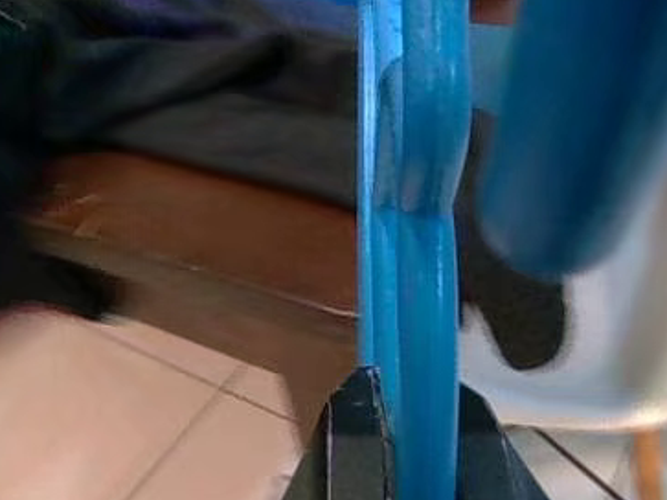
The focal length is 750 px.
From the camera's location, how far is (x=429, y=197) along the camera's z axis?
70 mm

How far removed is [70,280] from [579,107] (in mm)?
319

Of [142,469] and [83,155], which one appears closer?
[83,155]

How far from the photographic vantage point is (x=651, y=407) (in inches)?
19.94

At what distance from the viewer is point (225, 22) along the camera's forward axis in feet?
1.15

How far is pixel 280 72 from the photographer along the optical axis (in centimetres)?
32.7

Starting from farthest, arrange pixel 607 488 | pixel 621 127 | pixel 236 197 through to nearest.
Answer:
pixel 607 488
pixel 236 197
pixel 621 127

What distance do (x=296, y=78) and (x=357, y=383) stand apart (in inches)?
9.90

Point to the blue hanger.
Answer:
(412, 171)

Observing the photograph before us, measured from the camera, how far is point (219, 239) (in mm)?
281

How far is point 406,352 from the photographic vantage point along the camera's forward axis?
0.07 metres

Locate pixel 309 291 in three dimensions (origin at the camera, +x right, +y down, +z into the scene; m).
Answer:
(-0.008, 0.014, 0.253)

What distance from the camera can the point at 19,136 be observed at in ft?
1.09

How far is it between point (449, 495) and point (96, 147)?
30.2 cm

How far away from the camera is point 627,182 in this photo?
0.204ft

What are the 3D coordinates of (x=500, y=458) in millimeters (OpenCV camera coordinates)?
(18, 22, 78)

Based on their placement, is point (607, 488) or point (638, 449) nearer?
point (638, 449)

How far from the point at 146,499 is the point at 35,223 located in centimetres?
78.0
